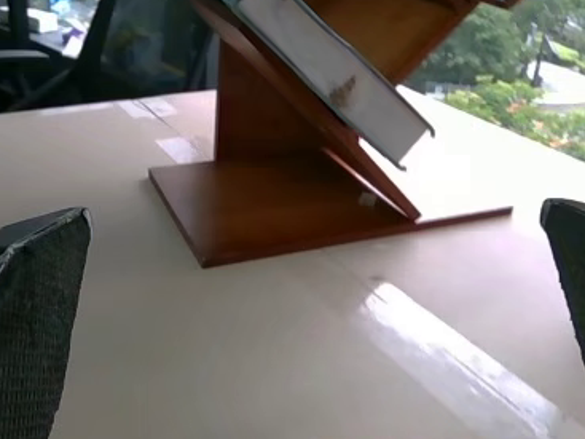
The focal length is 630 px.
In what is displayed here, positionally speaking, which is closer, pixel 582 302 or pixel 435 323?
pixel 582 302

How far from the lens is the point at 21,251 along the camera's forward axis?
0.077 m

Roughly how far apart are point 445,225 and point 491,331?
128 millimetres

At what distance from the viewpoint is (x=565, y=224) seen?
99 mm

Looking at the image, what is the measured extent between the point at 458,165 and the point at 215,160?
231 millimetres

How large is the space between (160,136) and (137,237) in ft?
0.626

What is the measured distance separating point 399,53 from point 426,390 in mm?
202

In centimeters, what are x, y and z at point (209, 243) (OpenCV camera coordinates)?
(-5.6, 1.6, 42.5)

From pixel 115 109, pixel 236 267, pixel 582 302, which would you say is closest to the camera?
pixel 582 302

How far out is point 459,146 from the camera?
65.2cm

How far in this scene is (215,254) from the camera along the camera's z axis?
1.360 feet

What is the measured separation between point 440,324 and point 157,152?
1.015ft

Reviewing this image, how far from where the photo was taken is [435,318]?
1.264 feet

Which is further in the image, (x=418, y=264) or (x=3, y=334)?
(x=418, y=264)

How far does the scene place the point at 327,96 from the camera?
34.2 centimetres

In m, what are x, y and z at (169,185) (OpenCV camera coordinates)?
(-0.097, -0.027, 0.495)

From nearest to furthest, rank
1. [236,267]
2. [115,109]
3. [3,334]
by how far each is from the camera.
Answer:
[3,334]
[236,267]
[115,109]

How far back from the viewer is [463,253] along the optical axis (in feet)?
1.498

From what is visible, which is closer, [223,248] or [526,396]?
[526,396]

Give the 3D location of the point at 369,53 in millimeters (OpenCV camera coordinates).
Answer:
(52, -112, 419)

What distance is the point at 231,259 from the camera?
1.373 feet

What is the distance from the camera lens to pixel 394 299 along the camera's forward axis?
399mm

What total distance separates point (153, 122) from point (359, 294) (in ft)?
1.096
